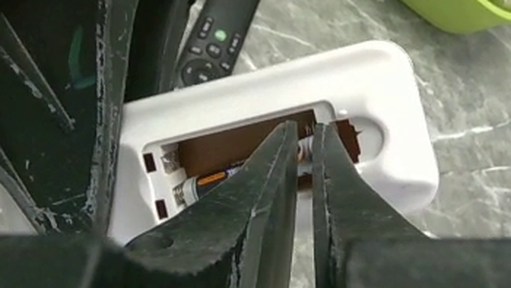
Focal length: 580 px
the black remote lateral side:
left
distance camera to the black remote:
431 mm
